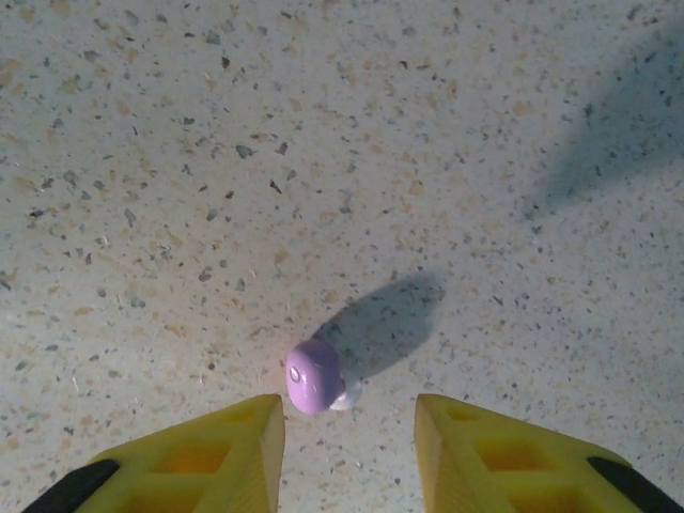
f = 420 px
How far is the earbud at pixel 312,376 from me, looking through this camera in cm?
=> 11.4 centimeters
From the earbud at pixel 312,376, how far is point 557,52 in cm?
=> 12.0 centimeters
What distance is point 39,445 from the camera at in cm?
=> 11.1 centimeters
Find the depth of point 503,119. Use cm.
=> 12.6 centimeters
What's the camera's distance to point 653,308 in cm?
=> 17.0 centimeters
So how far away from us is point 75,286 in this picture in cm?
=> 10.3 centimeters
